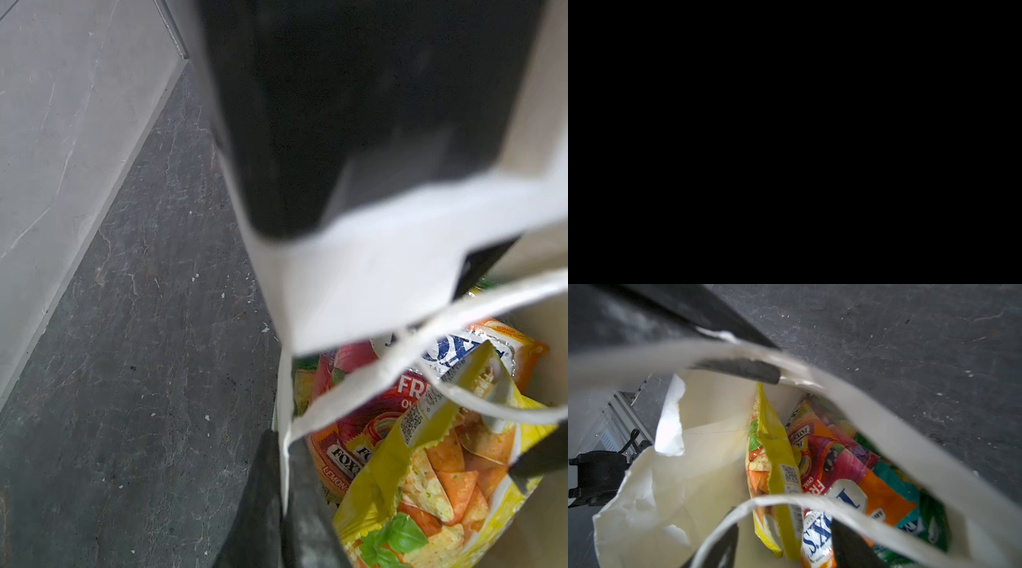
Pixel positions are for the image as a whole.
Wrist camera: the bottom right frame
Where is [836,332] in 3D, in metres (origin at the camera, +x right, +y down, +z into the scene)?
(0.109, -0.185, 0.335)

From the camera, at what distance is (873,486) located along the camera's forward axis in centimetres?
14.7

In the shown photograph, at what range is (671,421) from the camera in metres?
0.084

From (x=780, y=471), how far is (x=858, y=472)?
0.079 m

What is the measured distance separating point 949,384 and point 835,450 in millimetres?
257

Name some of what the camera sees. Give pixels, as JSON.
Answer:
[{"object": "cord handle", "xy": [789, 500]}, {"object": "yellow packet", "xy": [777, 461]}]

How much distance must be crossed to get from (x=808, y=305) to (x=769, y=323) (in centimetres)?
10.0

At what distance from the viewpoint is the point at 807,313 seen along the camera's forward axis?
36.2 centimetres

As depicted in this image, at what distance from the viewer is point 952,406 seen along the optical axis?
258mm

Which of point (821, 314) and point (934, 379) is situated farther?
point (821, 314)

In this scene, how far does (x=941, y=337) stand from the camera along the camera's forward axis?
27.9 cm

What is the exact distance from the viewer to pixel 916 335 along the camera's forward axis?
11.45 inches

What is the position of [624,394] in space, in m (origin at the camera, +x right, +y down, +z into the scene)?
(-0.515, -0.093, 0.507)

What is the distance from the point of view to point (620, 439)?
0.454 m

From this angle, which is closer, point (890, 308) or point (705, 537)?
point (705, 537)

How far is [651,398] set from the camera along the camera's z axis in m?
0.454

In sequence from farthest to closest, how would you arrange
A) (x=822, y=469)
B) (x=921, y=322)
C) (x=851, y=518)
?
(x=921, y=322)
(x=822, y=469)
(x=851, y=518)

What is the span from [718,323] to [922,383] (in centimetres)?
34.8
